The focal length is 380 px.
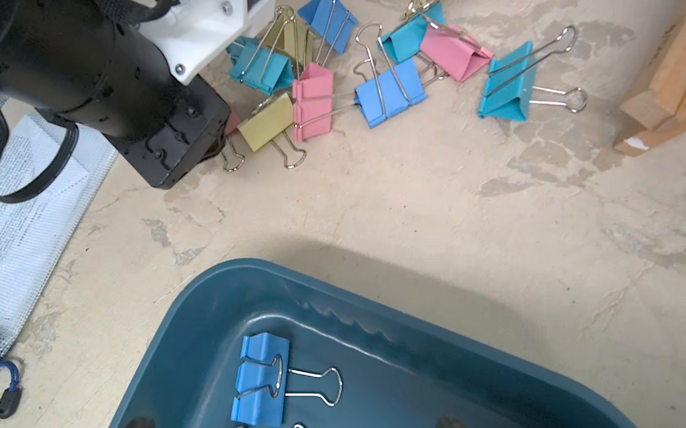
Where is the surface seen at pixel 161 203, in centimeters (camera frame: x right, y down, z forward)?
(-16.9, -0.9, 33.1)

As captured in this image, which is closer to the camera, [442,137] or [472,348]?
[472,348]

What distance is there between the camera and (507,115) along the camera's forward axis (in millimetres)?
307

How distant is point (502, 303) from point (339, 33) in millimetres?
254

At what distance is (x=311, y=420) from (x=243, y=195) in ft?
0.576

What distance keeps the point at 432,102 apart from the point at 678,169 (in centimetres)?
16.4

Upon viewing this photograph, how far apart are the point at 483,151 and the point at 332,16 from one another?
17.1 cm

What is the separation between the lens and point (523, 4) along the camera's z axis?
36.0cm

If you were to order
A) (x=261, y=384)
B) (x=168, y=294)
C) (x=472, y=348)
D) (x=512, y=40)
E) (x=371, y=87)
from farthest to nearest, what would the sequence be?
(x=512, y=40) > (x=371, y=87) > (x=168, y=294) > (x=261, y=384) > (x=472, y=348)

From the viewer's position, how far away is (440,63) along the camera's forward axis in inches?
13.25

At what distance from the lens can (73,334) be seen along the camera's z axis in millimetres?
287

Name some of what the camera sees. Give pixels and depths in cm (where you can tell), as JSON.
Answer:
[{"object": "blue clip", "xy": [260, 389], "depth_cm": 22.6}, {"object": "dark teal storage box", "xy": [465, 412]}, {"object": "white mesh zip pouch", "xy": [7, 243]}]

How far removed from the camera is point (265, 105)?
1.077 feet

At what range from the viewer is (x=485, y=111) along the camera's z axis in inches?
12.22

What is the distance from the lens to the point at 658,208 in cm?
26.8

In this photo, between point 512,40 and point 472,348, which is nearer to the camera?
point 472,348

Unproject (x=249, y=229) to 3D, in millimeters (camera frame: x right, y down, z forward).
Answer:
(-79, 12, 306)

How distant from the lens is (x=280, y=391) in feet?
0.772
